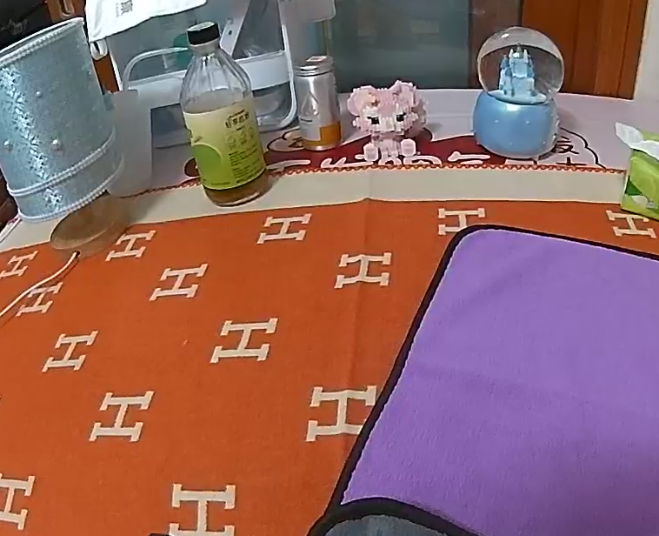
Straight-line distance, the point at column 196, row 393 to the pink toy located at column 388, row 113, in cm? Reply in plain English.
The direct distance between the point at column 196, row 393 and the pink toy located at column 388, row 113 works out to 37.9 cm.
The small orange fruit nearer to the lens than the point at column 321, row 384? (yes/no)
There isn't a small orange fruit in this view.
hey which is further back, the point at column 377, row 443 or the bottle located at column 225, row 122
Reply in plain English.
In this photo, of the point at column 377, row 443 and the bottle located at column 225, row 122, the more distant one is the bottle located at column 225, row 122.
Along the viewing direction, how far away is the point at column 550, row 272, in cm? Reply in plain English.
The scene depth at the point at column 550, row 272 is 42.9 cm.
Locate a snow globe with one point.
column 518, row 91
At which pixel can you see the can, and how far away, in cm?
column 318, row 104, 63.1 cm
